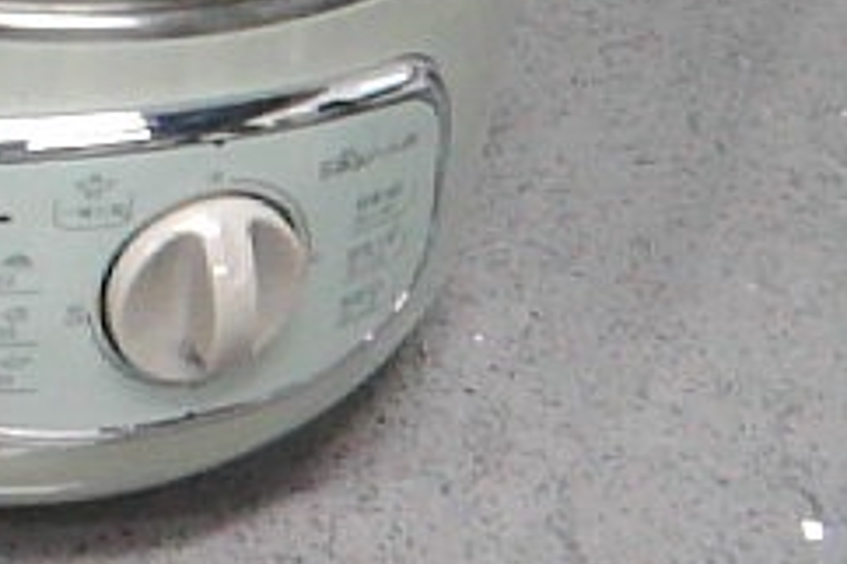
### Which side border of the image, left or right, has more space between it and the round knob at [204, 285]?
right

### Suppose a toy car drives from the round knob at [204, 285] straight to the photo's right side. Does it have to cross the middle of the photo?
yes

